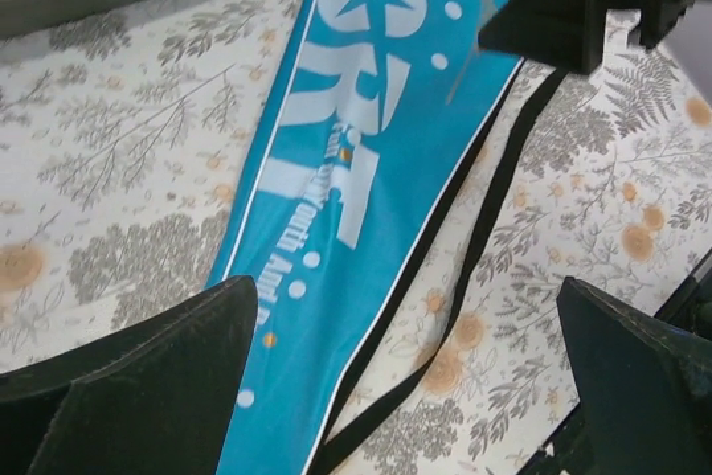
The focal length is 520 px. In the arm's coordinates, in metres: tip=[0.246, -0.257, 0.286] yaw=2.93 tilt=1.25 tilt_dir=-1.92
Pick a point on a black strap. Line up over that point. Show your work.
Black strap: pixel (331, 454)
Spot straight below the gripper: (284, 360)
Offset right in the image ≈ 0.046 m
Offset up in the image ≈ -0.062 m
Image right, in the arm's axes = (cos(yaw), sin(yaw)) = (cos(2.93), sin(2.93)) = (-0.978, 0.210)
Image up, in the arm's axes = (-sin(yaw), cos(yaw)) = (-0.210, -0.978)
Move = offset right × image right + offset up × image up = 0.046 × (-0.978, 0.210) + (-0.062) × (-0.210, -0.978) = (-0.032, 0.070) m
Target = tip + move = (0.246, -0.257) + (-0.032, 0.070) = (0.214, -0.187) m
Distance to move = √((-0.032)² + 0.070²) = 0.077 m
Lined up before the move (within 0.02 m)? 0.077 ≥ 0.02, so no
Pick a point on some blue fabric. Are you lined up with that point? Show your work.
Blue fabric: pixel (384, 95)
Spot straight below the gripper: (284, 360)
Offset right in the image ≈ 0.061 m
Offset up in the image ≈ 0.213 m
Image right, in the arm's axes = (cos(yaw), sin(yaw)) = (cos(2.93), sin(2.93)) = (-0.978, 0.210)
Image up, in the arm's axes = (-sin(yaw), cos(yaw)) = (-0.210, -0.978)
Move = offset right × image right + offset up × image up = 0.061 × (-0.978, 0.210) + 0.213 × (-0.210, -0.978) = (-0.104, -0.196) m
Target = tip + move = (0.246, -0.257) + (-0.104, -0.196) = (0.142, -0.453) m
Distance to move = √((-0.104)² + (-0.196)²) = 0.222 m
Lined up (within 0.02 m)? 0.222 ≥ 0.02, so no
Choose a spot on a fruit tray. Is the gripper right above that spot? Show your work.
Fruit tray: pixel (43, 3)
Spot straight below the gripper: (284, 360)
Offset right in the image ≈ -0.186 m
Offset up in the image ≈ 0.229 m
Image right, in the arm's axes = (cos(yaw), sin(yaw)) = (cos(2.93), sin(2.93)) = (-0.978, 0.210)
Image up, in the arm's axes = (-sin(yaw), cos(yaw)) = (-0.210, -0.978)
Move = offset right × image right + offset up × image up = -0.186 × (-0.978, 0.210) + 0.229 × (-0.210, -0.978) = (0.134, -0.263) m
Target = tip + move = (0.246, -0.257) + (0.134, -0.263) = (0.380, -0.520) m
Distance to move = √(0.134² + (-0.263)²) = 0.295 m
Lined up (within 0.02 m)? 0.295 ≥ 0.02, so no
